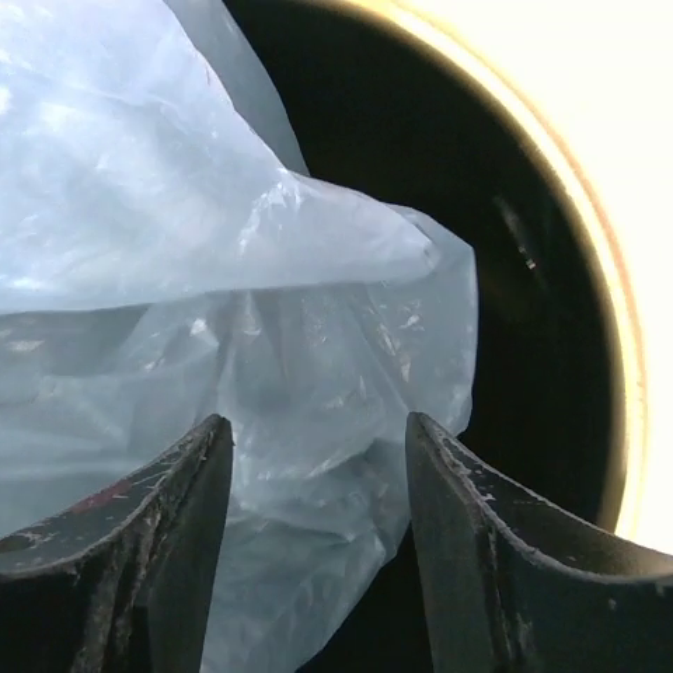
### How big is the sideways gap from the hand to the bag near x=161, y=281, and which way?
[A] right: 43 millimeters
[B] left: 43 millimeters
B

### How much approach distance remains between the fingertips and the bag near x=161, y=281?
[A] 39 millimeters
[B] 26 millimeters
A

